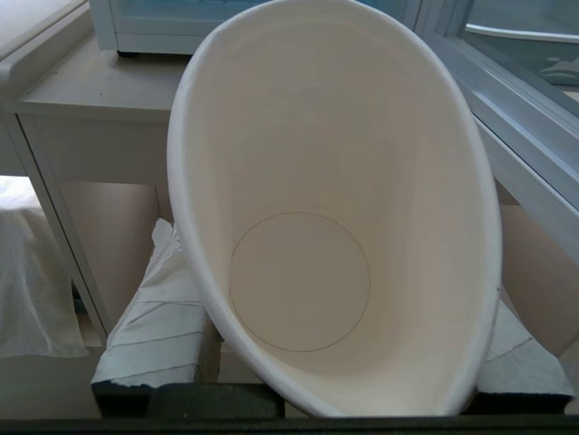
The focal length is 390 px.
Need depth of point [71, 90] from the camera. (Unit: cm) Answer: About 40.1 centimetres.
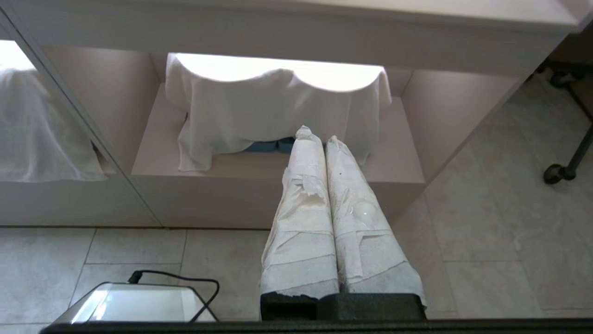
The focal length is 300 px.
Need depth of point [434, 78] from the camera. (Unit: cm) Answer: About 83.0 centimetres.
